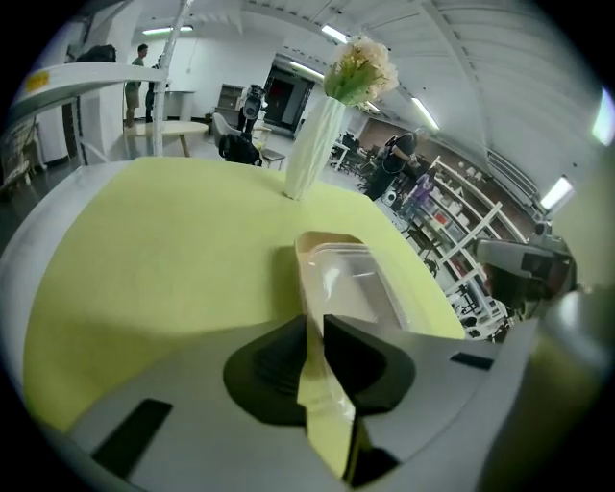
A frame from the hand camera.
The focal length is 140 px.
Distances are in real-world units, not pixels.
Prompt: Next, the distance between the spot at pixel <274, 232> and the spot at pixel <335, 172>.
Response: ~4359 mm

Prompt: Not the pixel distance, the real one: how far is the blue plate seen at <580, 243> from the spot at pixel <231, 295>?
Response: I can't answer that: there isn't a blue plate in the photo.

Prompt: Can the camera see the container right now?
Response: yes

